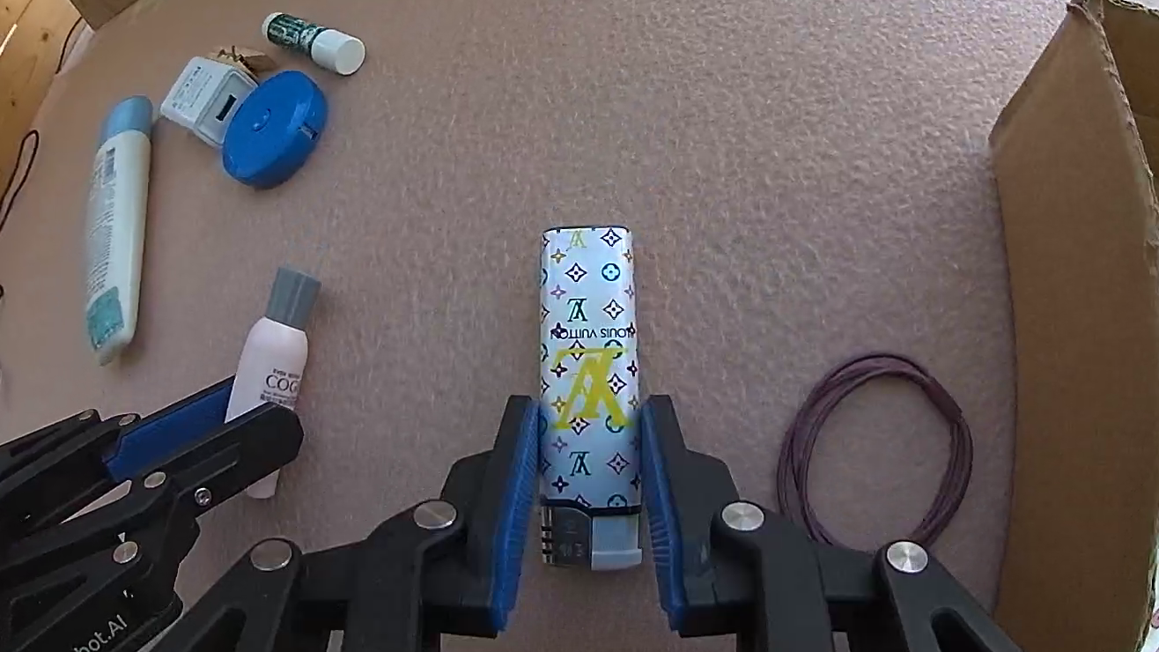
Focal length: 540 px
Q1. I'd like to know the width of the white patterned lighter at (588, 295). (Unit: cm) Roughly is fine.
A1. 2 centimeters

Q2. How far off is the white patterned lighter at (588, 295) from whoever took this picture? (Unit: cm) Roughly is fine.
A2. 13 centimeters

